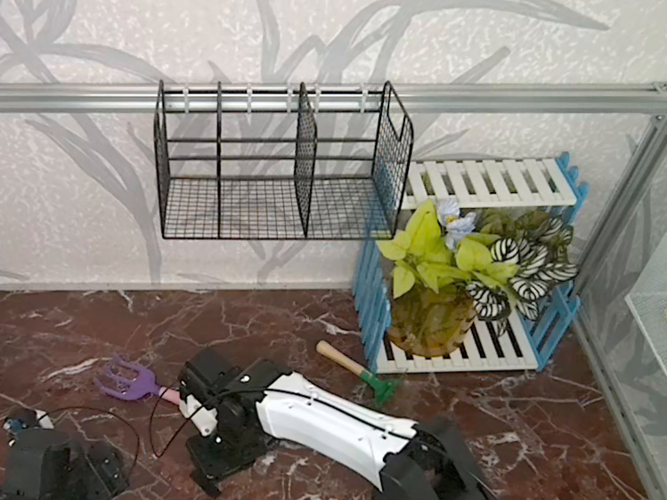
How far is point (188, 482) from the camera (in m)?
0.979
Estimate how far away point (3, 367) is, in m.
1.121
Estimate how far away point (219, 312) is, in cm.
120.0
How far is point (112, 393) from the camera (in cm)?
108.0
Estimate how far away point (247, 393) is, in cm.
73.6
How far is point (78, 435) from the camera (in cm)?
103.4
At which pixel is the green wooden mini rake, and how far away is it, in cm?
(381, 389), 108.8 cm
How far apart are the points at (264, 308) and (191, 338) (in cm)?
14.9
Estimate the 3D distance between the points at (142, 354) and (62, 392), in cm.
14.9
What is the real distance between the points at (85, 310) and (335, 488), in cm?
55.9
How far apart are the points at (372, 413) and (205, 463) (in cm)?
29.6
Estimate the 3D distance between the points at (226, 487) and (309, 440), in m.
0.315
